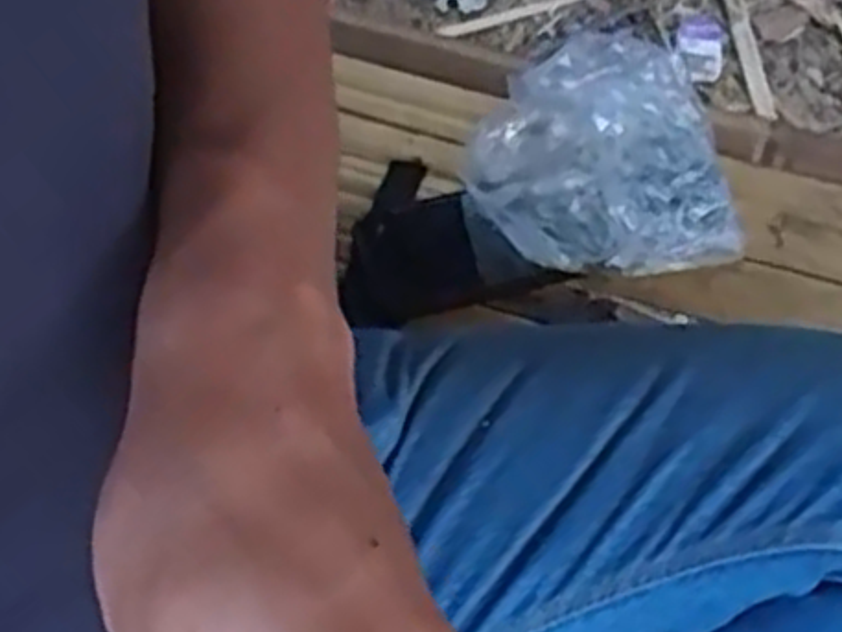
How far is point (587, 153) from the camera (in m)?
0.722
